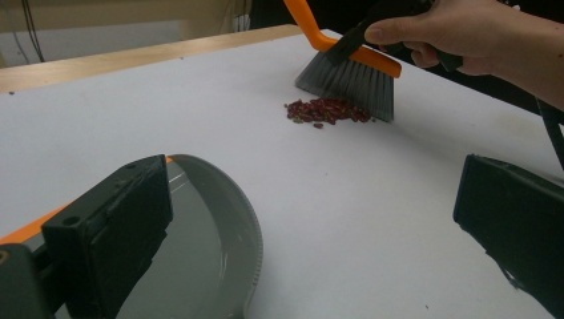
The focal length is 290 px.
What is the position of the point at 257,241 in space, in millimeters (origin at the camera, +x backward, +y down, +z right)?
(-174, 49, -15)

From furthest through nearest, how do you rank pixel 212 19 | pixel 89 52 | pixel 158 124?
pixel 212 19, pixel 89 52, pixel 158 124

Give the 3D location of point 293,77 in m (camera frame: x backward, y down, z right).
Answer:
(-0.439, -0.124, 0.017)

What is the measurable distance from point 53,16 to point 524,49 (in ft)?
5.039

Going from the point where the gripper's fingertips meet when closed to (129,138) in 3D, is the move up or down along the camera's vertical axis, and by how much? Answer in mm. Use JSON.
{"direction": "up", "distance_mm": 21}

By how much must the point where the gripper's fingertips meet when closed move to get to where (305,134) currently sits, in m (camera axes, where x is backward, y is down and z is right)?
(-0.216, -0.030, 0.017)

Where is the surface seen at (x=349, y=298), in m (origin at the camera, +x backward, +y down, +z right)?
(-0.192, 0.093, 0.045)

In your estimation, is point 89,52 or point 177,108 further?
point 89,52

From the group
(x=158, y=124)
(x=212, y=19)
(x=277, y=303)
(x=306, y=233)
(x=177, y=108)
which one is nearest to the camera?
(x=277, y=303)

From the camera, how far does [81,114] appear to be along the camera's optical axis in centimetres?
28.5

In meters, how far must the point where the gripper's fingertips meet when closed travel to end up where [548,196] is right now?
0.069

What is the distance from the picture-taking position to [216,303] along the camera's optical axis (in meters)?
0.165

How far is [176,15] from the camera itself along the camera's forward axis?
1521 millimetres

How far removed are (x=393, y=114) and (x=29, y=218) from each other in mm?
389

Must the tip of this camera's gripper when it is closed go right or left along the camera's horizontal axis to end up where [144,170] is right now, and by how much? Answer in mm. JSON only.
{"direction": "left", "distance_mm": 46}

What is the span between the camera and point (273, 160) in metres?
0.285

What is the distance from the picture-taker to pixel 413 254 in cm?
22.8

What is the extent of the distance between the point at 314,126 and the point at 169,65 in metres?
0.222

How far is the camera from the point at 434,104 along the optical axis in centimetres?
45.5

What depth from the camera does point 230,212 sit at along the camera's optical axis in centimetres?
20.3

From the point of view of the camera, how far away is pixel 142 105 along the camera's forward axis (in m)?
0.315

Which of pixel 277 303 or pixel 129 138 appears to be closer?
pixel 277 303

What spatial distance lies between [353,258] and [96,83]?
1.104 ft

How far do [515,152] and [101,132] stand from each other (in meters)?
0.494

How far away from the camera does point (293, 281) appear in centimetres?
19.4

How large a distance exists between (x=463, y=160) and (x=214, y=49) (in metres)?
0.427

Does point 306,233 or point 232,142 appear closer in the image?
point 306,233
